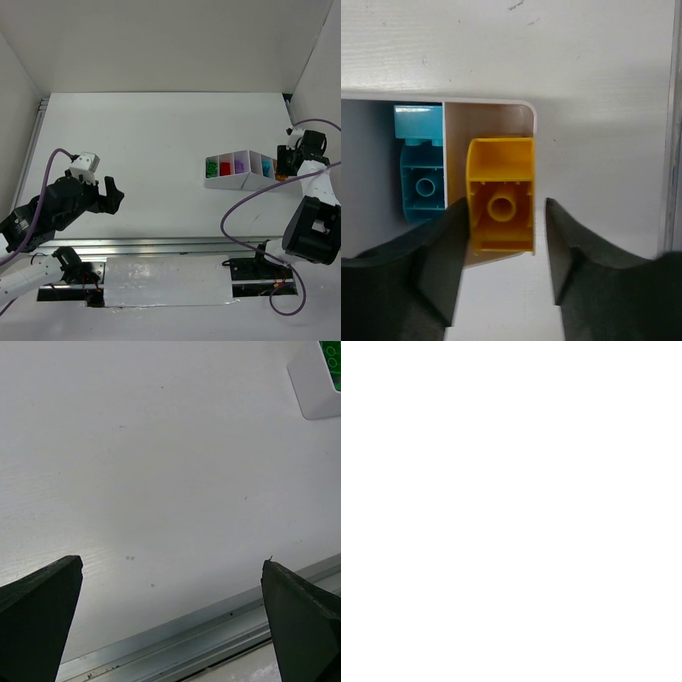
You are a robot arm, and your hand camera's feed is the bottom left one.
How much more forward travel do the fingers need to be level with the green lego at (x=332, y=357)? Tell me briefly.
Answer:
367 millimetres ahead.
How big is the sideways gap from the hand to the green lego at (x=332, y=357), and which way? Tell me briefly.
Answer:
Looks like 197 millimetres right.
